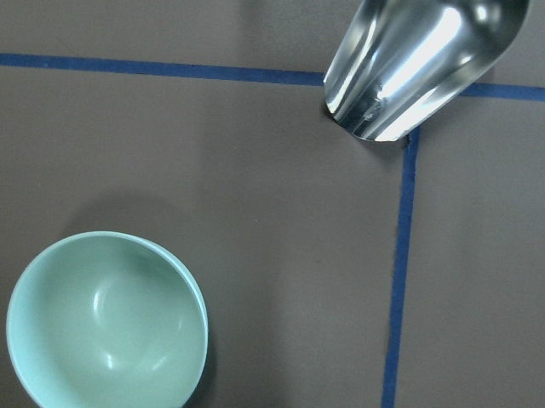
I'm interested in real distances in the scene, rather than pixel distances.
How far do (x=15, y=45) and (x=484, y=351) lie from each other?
17.11 inches

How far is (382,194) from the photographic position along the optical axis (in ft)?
0.971

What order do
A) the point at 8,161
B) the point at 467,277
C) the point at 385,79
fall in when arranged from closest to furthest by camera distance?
the point at 385,79 < the point at 467,277 < the point at 8,161

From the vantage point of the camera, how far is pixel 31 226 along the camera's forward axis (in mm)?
318

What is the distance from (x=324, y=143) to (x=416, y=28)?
9.8 centimetres

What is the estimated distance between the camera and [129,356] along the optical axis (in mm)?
309

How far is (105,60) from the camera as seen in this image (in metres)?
0.306

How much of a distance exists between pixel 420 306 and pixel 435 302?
0.012 meters

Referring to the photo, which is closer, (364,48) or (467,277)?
(364,48)

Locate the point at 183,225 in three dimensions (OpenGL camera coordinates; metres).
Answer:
(-0.071, -0.018, -0.309)

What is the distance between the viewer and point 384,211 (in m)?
0.297

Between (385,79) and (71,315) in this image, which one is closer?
(385,79)

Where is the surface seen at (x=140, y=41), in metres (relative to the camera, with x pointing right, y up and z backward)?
(-0.103, 0.125, -0.304)

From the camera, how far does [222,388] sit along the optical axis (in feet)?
1.032

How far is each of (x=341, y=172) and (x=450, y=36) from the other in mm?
114

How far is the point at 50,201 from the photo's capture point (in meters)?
0.316

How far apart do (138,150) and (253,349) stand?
181 mm

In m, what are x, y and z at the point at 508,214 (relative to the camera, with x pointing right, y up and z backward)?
(0.173, -0.009, -0.290)

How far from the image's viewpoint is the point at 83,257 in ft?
0.934

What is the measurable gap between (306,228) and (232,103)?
111mm

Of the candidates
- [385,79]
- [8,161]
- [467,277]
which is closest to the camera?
[385,79]

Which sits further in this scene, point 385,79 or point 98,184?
point 98,184

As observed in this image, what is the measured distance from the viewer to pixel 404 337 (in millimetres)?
300
